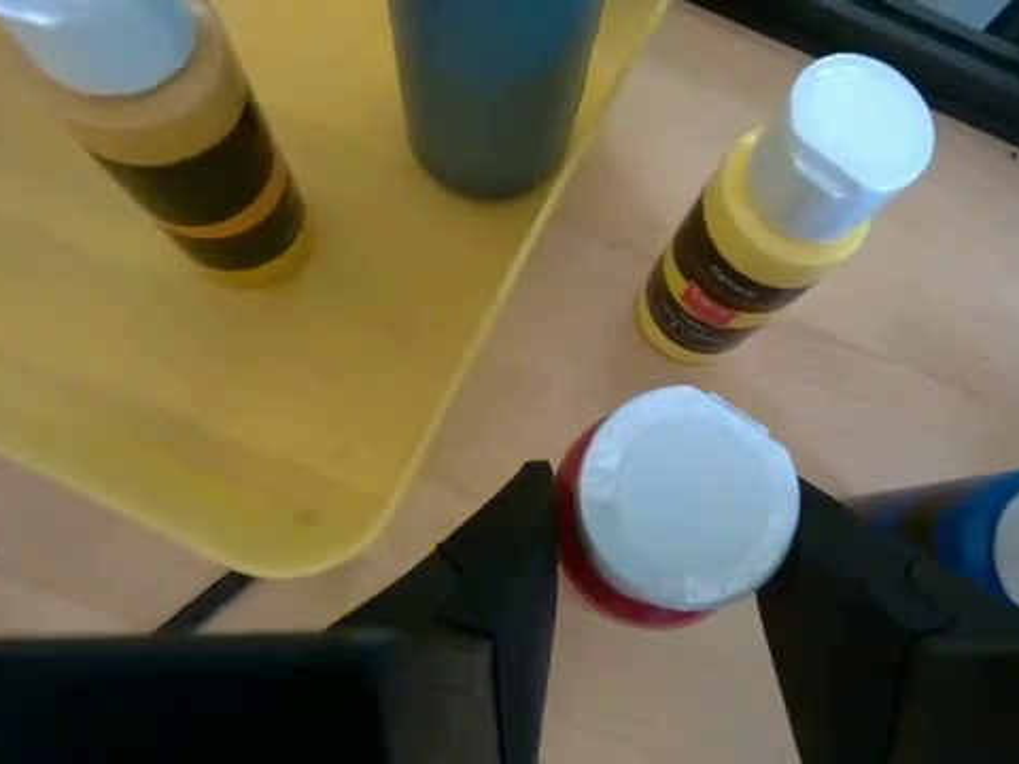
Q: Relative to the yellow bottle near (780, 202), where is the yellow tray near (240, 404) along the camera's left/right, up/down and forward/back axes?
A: 12.8 cm left, 4.0 cm down, 5.5 cm forward
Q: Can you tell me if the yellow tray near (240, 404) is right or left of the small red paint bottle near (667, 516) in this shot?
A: left
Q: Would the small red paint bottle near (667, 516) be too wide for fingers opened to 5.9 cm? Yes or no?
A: no
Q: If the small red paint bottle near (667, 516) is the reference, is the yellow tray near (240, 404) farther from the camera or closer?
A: farther
